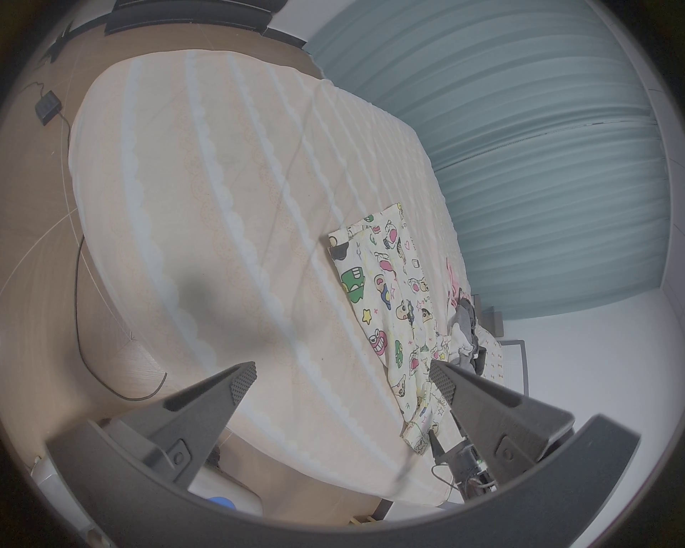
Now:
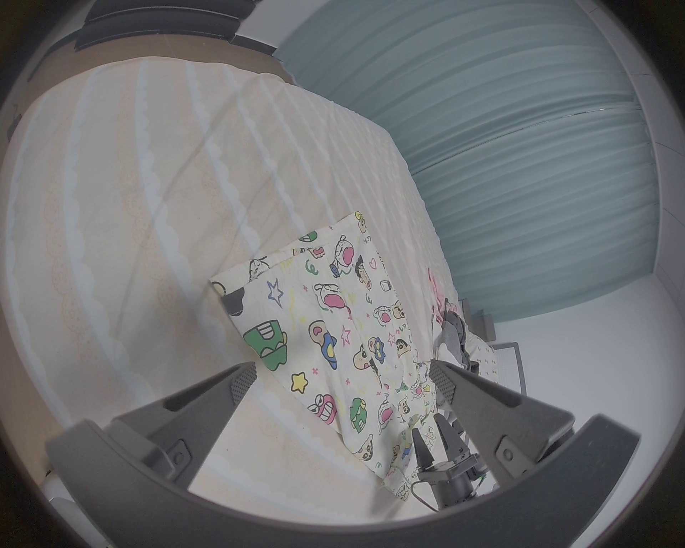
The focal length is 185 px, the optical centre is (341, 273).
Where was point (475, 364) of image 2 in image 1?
[483, 350]
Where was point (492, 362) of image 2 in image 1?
[498, 356]
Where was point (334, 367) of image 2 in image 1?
[389, 309]
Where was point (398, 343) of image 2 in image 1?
[423, 311]
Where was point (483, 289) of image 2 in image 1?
[495, 286]
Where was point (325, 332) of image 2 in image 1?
[385, 283]
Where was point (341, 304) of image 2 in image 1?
[390, 269]
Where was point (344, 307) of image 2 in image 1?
[392, 271]
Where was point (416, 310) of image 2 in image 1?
[435, 290]
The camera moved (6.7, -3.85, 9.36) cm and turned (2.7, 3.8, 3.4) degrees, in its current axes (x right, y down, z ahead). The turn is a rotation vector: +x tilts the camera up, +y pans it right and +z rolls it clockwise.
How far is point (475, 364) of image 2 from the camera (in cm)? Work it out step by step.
Match in image 1: (483, 350)
Lens distortion: too large to triangulate
Estimated depth ~ 65.5 cm
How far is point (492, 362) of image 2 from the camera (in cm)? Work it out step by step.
Match in image 1: (498, 356)
Lens distortion: too large to triangulate
Estimated depth ~ 117.6 cm
